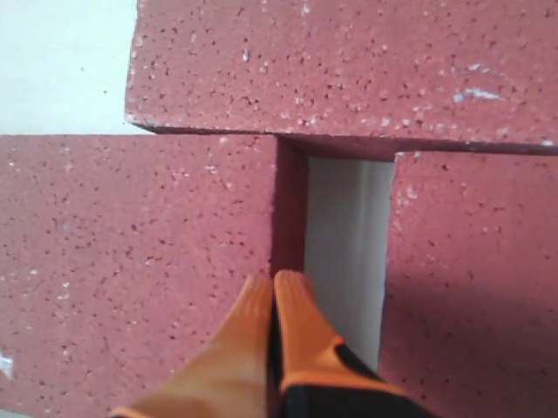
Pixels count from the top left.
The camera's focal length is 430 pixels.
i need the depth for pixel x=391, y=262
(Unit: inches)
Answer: Relative to the camera, pixel x=391, y=262 sits at a depth of 5.5 inches.
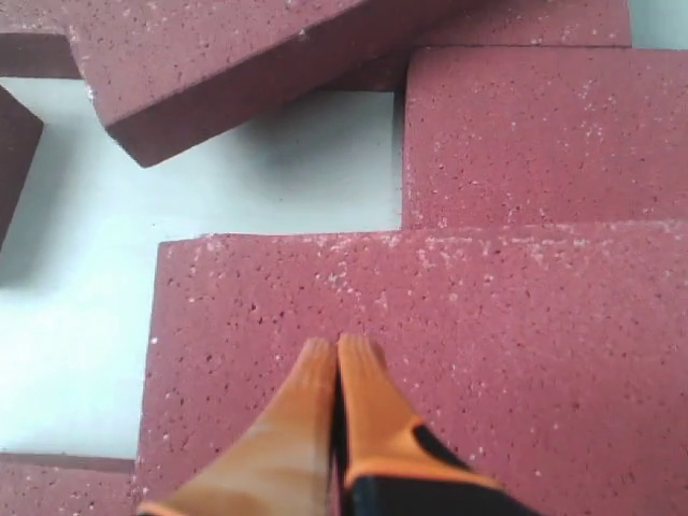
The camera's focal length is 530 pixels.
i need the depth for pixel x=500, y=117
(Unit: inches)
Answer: Relative to the camera, pixel x=500, y=117 sits at a depth of 11.6 inches.
